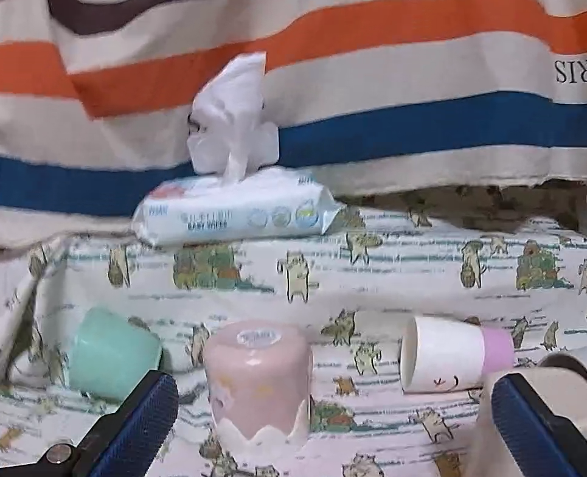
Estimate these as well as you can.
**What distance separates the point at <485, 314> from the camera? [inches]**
15.6in

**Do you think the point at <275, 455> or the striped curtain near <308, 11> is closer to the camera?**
The point at <275, 455>

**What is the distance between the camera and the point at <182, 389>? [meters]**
0.382m

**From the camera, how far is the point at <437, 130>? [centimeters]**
42.1cm

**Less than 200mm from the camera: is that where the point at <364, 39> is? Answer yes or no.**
No

